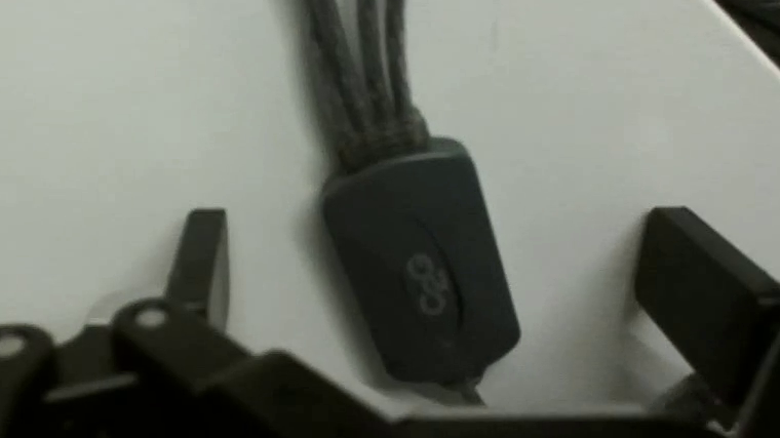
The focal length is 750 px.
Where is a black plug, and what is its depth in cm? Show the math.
Pixel: (405, 213)
Edges: (356, 297), (495, 244)
Apparent size = sqrt((495 - 356)**2 + (297 - 244)**2) = 149 px
Physical size ~ 2.7 cm
Depth = focal length * physical size / apparent size = 750 * 2.7 / 149 = 13.6 cm
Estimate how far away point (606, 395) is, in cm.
16.6
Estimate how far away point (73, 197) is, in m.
0.14
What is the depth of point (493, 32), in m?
0.13
